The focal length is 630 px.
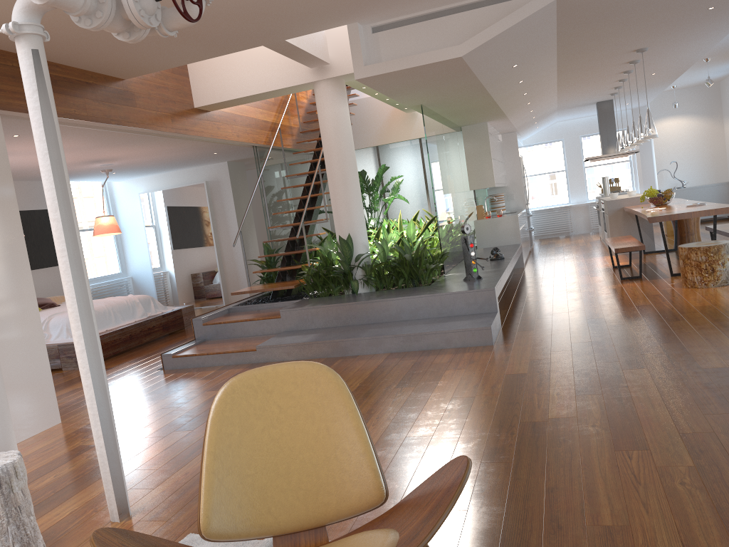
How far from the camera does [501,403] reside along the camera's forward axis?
3610 mm

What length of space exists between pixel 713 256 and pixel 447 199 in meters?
3.02

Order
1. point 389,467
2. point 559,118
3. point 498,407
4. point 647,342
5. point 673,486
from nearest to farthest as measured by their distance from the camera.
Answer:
1. point 673,486
2. point 389,467
3. point 498,407
4. point 647,342
5. point 559,118

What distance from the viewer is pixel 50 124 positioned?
273 centimetres

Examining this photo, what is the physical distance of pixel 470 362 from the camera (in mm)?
4589

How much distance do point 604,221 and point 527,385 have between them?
24.5 ft

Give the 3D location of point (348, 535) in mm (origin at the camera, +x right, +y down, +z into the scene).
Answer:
(-46, 756, 1821)

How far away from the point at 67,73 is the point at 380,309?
330 centimetres

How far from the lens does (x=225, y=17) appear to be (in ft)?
14.8

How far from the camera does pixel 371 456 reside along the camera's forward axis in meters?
1.90

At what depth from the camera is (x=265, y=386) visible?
2.05 meters

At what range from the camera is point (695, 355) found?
13.0ft

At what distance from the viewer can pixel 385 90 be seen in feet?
19.0

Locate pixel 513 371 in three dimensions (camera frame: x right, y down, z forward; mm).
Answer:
(995, 653, 4210)

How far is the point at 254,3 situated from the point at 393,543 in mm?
3839

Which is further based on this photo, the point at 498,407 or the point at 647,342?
the point at 647,342

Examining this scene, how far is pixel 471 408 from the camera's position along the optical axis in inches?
142

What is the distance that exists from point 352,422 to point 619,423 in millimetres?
1704

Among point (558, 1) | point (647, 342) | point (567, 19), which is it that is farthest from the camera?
point (567, 19)

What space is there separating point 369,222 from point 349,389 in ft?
24.2

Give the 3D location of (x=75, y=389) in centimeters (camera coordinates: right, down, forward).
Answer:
(-262, 105, 571)

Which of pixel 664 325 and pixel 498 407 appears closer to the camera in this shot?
pixel 498 407

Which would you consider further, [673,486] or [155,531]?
[155,531]
